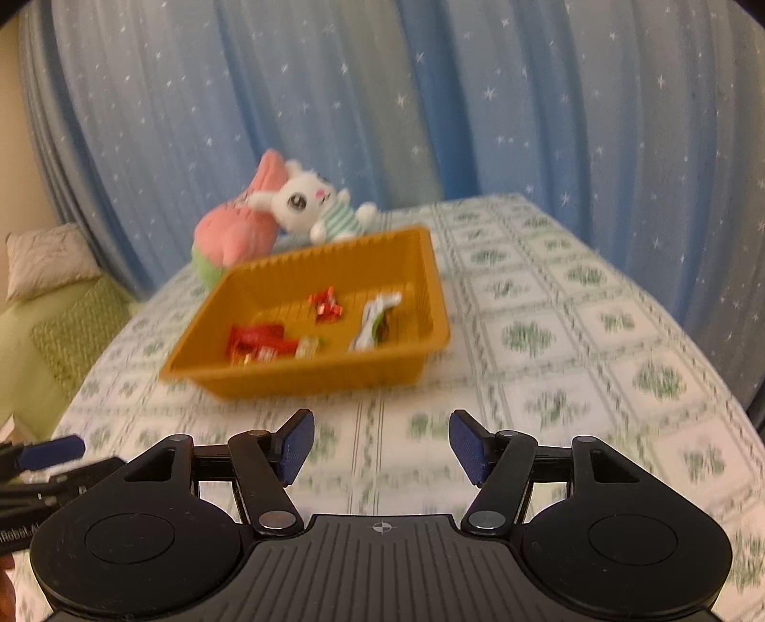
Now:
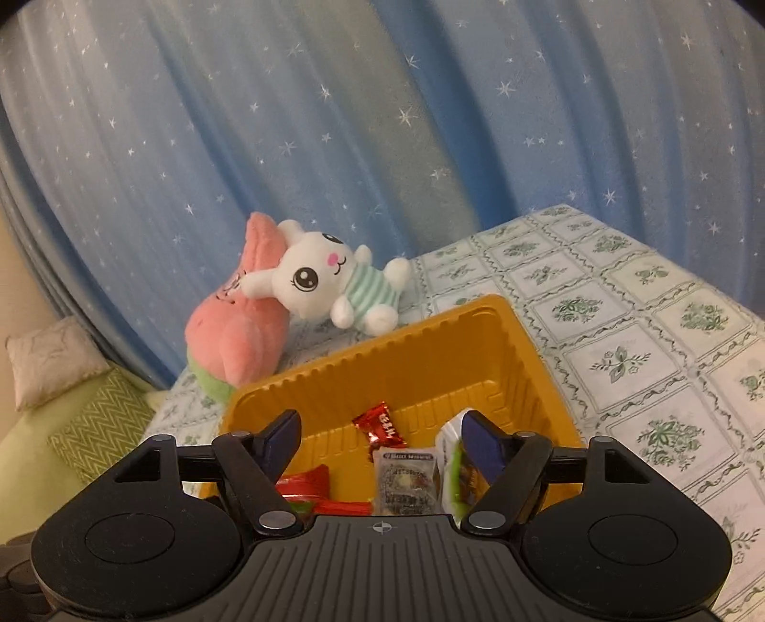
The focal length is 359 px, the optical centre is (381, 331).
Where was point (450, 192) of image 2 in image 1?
[424, 166]
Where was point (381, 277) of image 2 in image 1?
[353, 214]
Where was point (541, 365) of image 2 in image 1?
[433, 262]
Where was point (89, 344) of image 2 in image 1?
[85, 250]
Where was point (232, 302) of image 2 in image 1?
[238, 211]
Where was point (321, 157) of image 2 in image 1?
[329, 120]
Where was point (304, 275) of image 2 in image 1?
[296, 200]
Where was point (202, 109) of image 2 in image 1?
[239, 60]
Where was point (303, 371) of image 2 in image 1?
[282, 256]
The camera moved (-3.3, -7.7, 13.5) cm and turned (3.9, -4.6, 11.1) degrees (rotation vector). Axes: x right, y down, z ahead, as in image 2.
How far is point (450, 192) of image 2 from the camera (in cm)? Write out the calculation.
Same point in image 1: (424, 166)
Lens distortion: too large to triangulate
Depth ≈ 53.6 cm
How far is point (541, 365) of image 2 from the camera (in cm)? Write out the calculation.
Same point in image 1: (433, 262)
Lens distortion: too large to triangulate
Depth ≈ 20.6 cm
